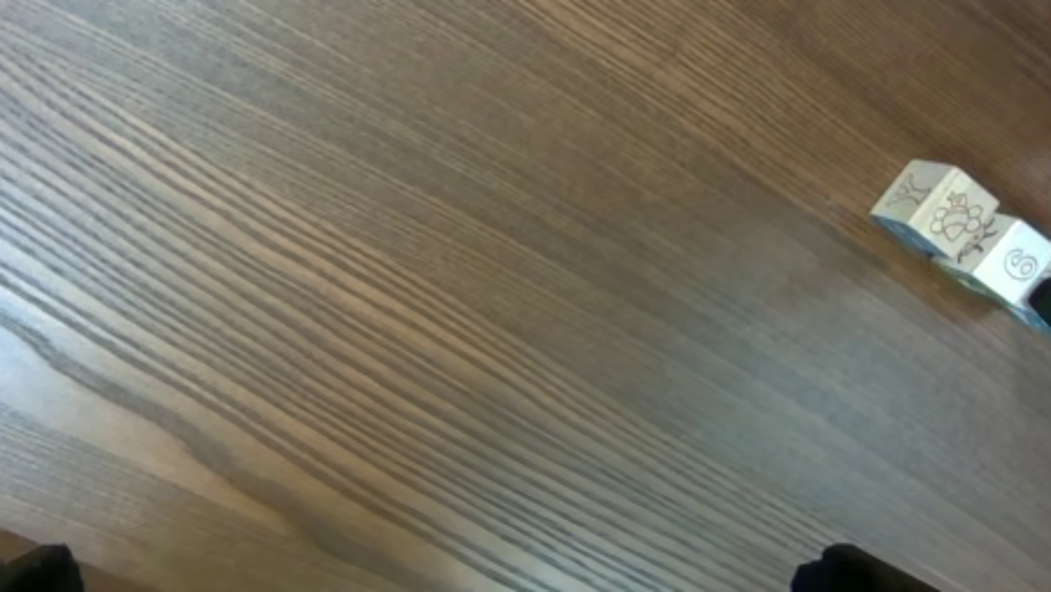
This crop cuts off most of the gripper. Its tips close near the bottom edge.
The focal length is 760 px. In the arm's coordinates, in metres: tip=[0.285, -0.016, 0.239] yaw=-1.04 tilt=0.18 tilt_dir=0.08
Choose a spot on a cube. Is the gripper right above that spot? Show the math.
Cube: pixel (935, 208)
Where the gripper would land: (407, 226)
Offset right in the picture ≈ 0.226 m
Offset up in the picture ≈ 0.013 m
Picture right, in the arm's axes = (cos(yaw), sin(yaw)) = (cos(-1.04), sin(-1.04)) = (0.506, -0.862)
Picture up, in the arm's axes = (-sin(yaw), cos(yaw)) = (0.862, 0.506)
Move = offset right · picture right + offset up · picture up = 0.226 · (0.506, -0.862) + 0.013 · (0.862, 0.506) = (0.126, -0.188) m
New position = tip + move = (0.285, -0.016) + (0.126, -0.188) = (0.411, -0.204) m
Length of the move = √(0.126² + (-0.188)²) = 0.226 m
Lined up (within 0.02 m)? 0.226 ≥ 0.02, so no
